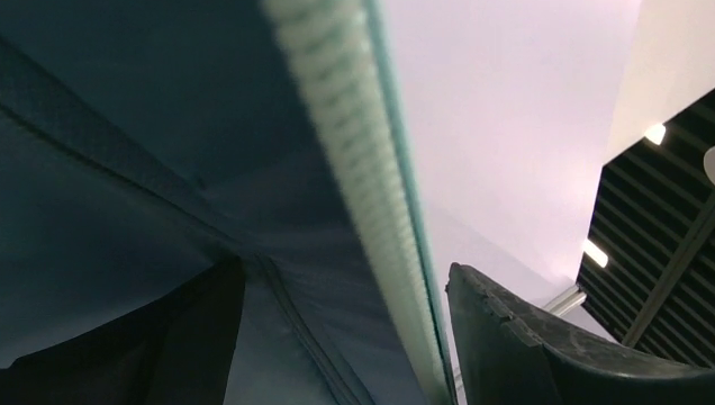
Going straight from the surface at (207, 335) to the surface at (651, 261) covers 3.137 meters.
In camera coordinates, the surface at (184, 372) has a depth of 0.098 meters.
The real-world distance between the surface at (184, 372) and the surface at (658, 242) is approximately 3.020 meters.
